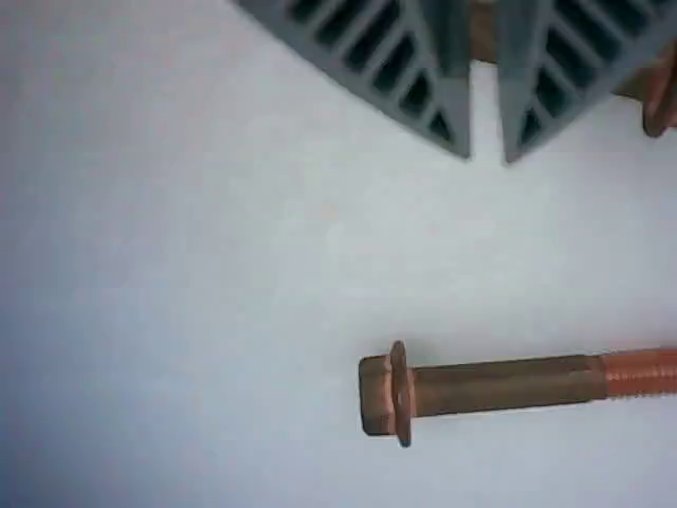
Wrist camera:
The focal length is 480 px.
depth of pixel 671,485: 17.4 cm
